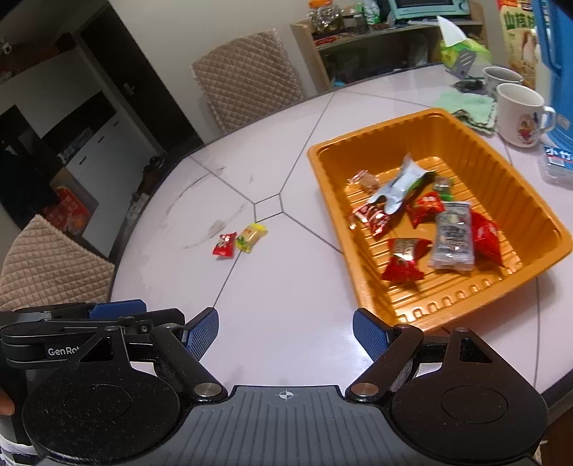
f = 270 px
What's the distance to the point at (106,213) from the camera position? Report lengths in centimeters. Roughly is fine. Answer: 201 cm
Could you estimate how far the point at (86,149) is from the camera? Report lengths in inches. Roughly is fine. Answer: 73 in
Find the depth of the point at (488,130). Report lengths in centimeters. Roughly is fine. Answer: 31 cm
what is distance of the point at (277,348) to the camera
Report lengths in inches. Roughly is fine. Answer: 11 in
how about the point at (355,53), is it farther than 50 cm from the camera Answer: Yes
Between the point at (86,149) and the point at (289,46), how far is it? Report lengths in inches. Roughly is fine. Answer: 80 in
